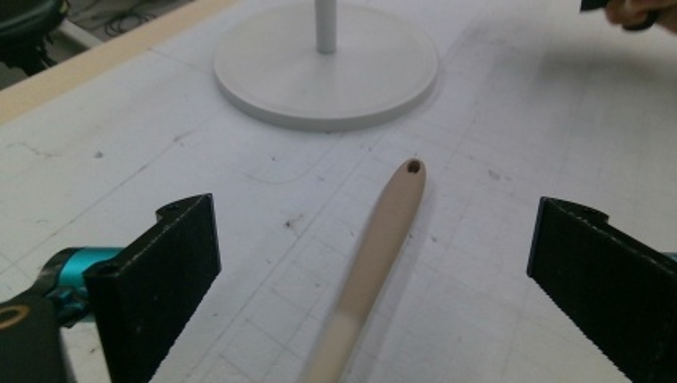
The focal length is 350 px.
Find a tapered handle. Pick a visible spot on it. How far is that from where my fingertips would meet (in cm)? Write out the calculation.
Where the fingertips would meet: pixel (368, 214), depth ≈ 11.4 cm
Tapered handle: pixel (396, 209), depth ≈ 20.3 cm
Ahead = object depth - fingertip depth = 20.3 - 11.4 = 8.9 cm
Right of the fingertips ≈ 2.4 cm
Down from the fingertips ≈ 0.3 cm
Total distance = √(ahead² + right² + down²) = √(8.9² + 2.4² + 0.3²) = 9.2 cm
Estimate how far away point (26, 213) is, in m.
0.21
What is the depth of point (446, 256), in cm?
20.2
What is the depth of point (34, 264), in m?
0.19
